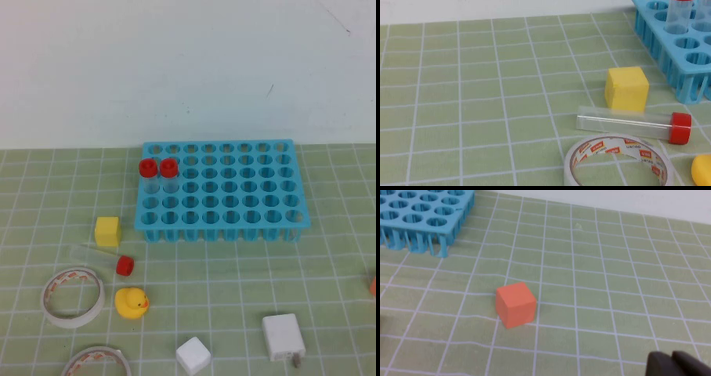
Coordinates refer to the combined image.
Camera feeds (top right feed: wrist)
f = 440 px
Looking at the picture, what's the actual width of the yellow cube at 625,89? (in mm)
47 millimetres
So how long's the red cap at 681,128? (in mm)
30 millimetres
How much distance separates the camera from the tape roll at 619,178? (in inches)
15.8 inches
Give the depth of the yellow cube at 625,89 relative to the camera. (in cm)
45.4 centimetres
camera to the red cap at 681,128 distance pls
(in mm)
422 millimetres
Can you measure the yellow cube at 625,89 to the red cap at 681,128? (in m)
0.069 metres
